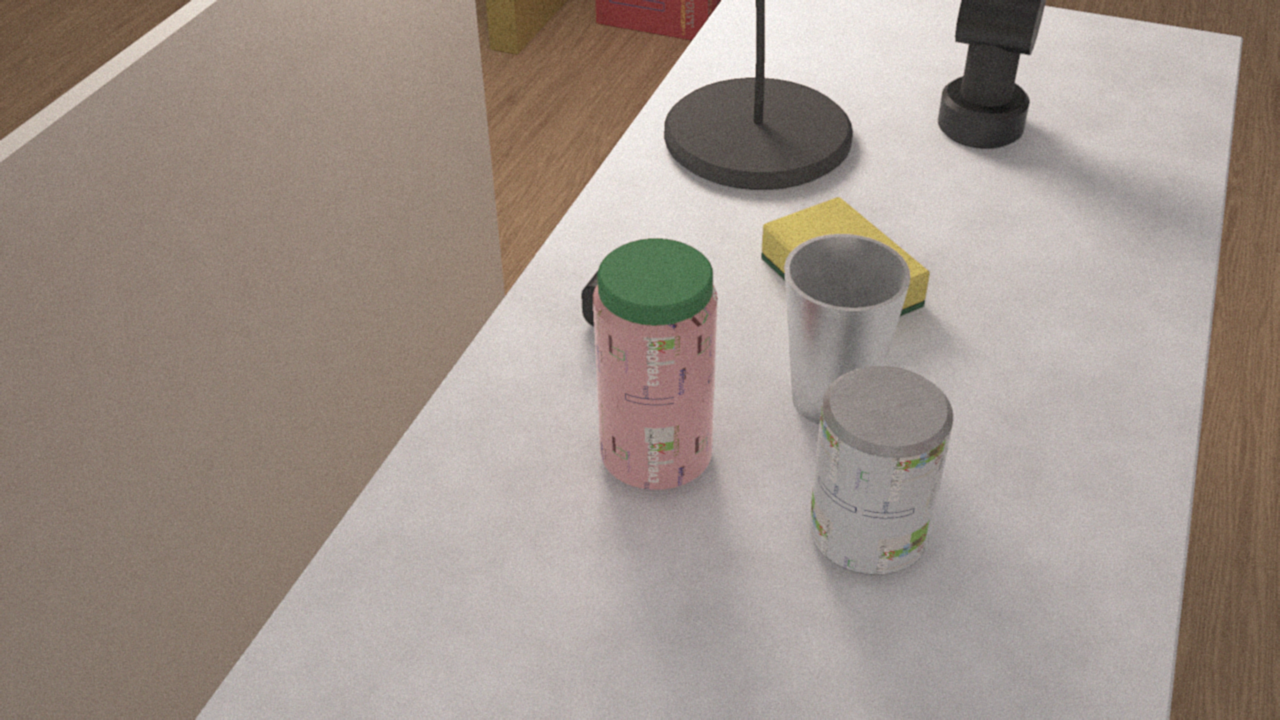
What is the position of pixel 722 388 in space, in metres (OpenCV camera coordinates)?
(0.058, 0.020, 0.924)

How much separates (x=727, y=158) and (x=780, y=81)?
5.35 inches

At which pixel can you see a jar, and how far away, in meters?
[655,362], 0.773 meters

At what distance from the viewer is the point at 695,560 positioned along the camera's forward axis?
81.0 cm

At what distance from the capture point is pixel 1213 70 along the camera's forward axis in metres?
1.241

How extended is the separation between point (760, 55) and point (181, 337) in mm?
582

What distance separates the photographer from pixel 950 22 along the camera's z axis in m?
1.316

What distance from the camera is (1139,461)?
2.847 feet

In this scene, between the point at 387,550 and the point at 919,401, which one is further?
the point at 387,550

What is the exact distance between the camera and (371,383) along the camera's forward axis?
1.590 metres

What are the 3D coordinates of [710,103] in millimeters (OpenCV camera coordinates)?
(62, -227, 1173)

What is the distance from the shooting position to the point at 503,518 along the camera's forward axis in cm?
83.7

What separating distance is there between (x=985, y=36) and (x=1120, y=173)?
0.541 ft

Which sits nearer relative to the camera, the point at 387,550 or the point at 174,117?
the point at 387,550

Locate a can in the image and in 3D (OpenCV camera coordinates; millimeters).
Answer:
(878,468), at (132, 60, 735)

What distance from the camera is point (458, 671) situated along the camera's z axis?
0.752 meters

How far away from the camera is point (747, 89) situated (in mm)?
1190

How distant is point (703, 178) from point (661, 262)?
351 millimetres
